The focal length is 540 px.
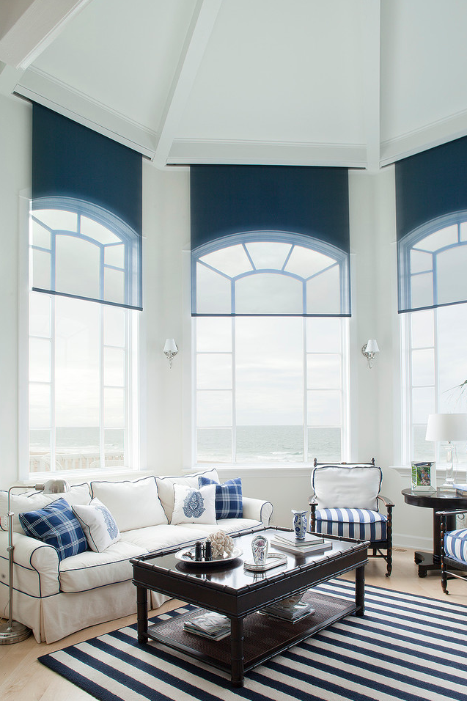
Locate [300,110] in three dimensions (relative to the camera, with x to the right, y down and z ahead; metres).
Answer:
(0.69, -2.47, 5.61)

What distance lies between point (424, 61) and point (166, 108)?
2.49m

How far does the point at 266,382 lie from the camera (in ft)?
25.8

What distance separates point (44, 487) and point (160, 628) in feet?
3.92

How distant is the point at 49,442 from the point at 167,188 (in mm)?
2958

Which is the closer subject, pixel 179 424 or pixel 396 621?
pixel 396 621

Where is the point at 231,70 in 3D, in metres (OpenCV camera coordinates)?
(-0.02, -2.71, 5.29)

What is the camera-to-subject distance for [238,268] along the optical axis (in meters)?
5.90

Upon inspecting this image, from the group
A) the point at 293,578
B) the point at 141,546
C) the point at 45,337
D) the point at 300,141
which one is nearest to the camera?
the point at 293,578

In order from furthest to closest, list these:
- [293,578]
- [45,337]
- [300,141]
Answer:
[300,141] → [45,337] → [293,578]

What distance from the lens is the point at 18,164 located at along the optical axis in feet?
15.3

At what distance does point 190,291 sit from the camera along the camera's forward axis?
584 centimetres

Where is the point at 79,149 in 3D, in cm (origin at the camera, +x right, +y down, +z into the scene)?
(-144, -188, 510)

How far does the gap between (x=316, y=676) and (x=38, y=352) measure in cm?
340

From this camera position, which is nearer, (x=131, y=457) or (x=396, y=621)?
(x=396, y=621)

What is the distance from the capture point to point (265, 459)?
608 cm

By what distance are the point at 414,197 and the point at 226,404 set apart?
2937 millimetres

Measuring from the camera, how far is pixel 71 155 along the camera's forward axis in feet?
16.5

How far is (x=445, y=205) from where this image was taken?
5432 mm

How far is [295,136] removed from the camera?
582cm

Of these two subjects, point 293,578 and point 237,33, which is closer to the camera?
point 293,578

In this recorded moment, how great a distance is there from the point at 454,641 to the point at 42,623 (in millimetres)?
2491

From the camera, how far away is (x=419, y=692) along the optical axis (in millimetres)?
2668
